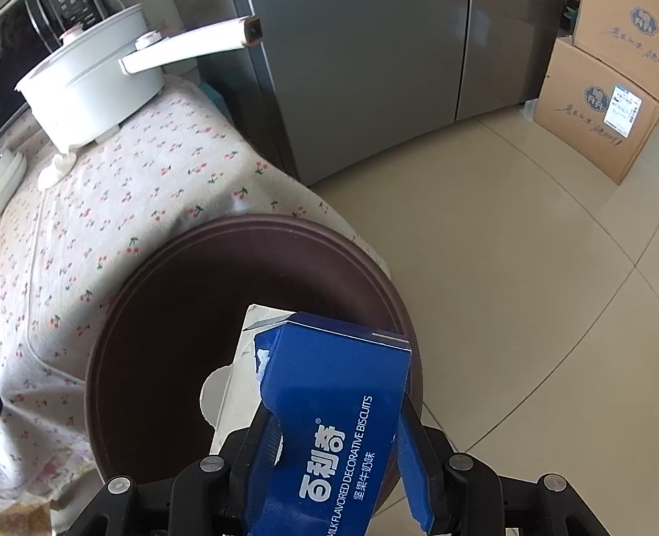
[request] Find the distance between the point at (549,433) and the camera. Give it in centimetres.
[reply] about 36.7 centimetres
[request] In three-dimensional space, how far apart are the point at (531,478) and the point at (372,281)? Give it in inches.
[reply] about 16.6 inches
